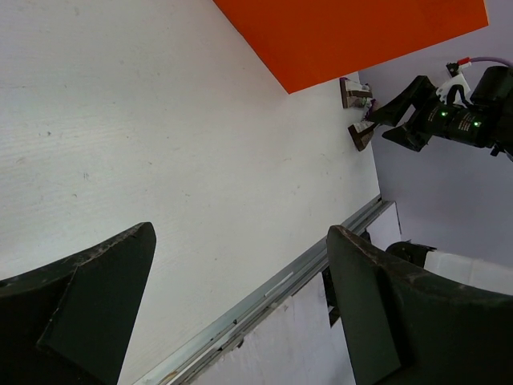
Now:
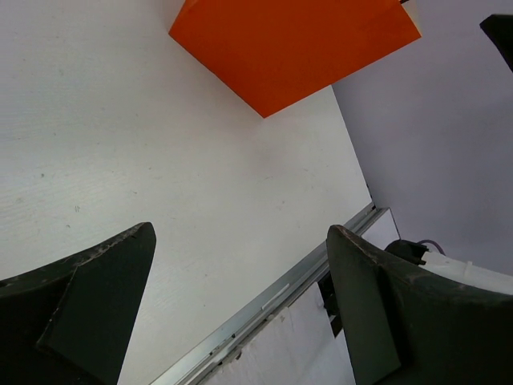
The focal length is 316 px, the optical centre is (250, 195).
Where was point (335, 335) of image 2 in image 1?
[331, 325]
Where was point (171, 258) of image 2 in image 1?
[182, 239]
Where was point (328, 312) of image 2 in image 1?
[327, 303]
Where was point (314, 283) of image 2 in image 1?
[318, 273]
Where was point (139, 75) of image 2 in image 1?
[163, 28]
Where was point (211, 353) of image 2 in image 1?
[212, 338]
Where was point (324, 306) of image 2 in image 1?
[325, 297]
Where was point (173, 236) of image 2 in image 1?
[186, 214]
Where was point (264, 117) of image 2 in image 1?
[289, 93]
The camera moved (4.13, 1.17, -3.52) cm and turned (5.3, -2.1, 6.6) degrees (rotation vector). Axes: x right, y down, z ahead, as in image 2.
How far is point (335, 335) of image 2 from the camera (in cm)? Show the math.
In image 1: (331, 325)
Lens distortion: small
With the camera's turn undone = (331, 325) rotated by (-5.3, 2.1, -6.6) degrees = (364, 351)
Disparity in x = 364 - 335 = 29 px
Pixels from centre = 364 - 250 = 114 px
Depth = (focal length · move right - pixels from centre · move ahead) / disparity = (316 · 4.13 - 114 · (-3.52)) / 29 = (1305.08 - (-401.28)) / 29 = 1706.36 / 29 = 58.8 cm
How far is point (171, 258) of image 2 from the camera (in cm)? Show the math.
In image 1: (182, 239)
Lens distortion: small
With the camera's turn undone = (182, 239) rotated by (-5.3, 2.1, -6.6) degrees = (200, 276)
Disparity in x = 200 - 171 = 29 px
Pixels from centre = 200 - 250 = -50 px
Depth = (focal length · move right - pixels from centre · move ahead) / disparity = (316 · 4.13 - (-50) · (-3.52)) / 29 = (1305.08 - 176) / 29 = 1129.08 / 29 = 38.9 cm
